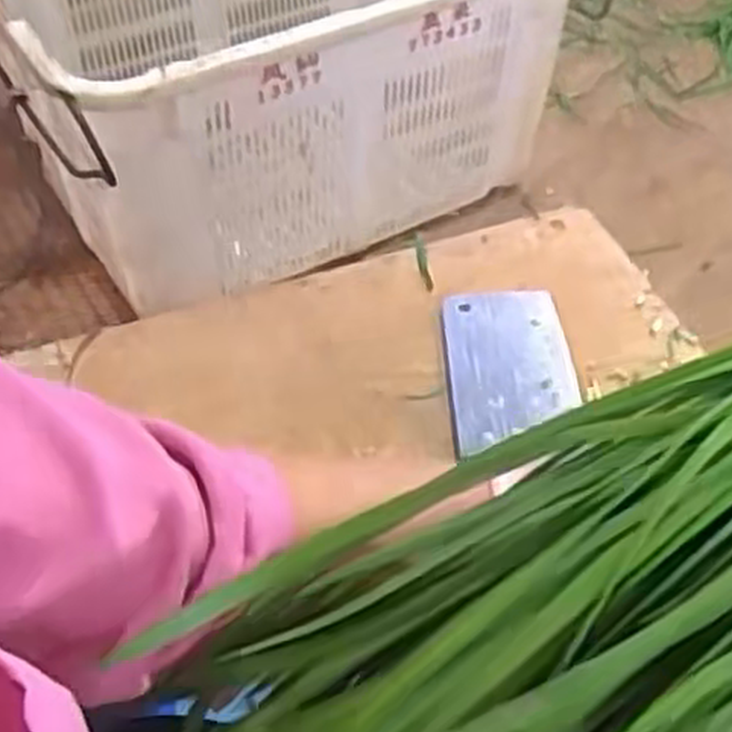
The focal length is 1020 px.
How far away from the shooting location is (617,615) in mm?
282

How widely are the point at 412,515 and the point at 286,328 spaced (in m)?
0.501

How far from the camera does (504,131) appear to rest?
4.469 ft

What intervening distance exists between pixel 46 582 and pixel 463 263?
642 millimetres

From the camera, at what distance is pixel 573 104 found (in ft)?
5.247

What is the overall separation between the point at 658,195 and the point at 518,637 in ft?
4.095

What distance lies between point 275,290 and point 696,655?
2.123ft

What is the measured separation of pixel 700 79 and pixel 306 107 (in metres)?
0.865

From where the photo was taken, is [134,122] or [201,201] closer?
[134,122]

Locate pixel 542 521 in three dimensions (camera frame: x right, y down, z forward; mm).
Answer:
(56, 49, 323)

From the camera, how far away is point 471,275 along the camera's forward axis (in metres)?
0.884

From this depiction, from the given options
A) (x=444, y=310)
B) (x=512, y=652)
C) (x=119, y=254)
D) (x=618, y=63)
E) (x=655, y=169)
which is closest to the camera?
(x=512, y=652)

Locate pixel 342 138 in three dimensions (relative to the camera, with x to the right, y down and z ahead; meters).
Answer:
(-0.028, -0.268, 1.216)

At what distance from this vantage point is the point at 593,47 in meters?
1.751

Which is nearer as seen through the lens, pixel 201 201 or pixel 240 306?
pixel 240 306

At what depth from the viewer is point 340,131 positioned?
1.200 m

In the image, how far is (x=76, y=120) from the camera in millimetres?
986

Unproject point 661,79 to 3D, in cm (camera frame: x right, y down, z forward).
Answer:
(48.5, -47.0, 170.6)

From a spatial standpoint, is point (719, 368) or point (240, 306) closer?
point (719, 368)

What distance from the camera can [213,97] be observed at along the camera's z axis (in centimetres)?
106.0

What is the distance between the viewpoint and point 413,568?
0.347 meters

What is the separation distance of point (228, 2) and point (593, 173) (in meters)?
0.579

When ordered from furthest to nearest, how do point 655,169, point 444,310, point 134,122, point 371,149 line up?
1. point 655,169
2. point 371,149
3. point 134,122
4. point 444,310
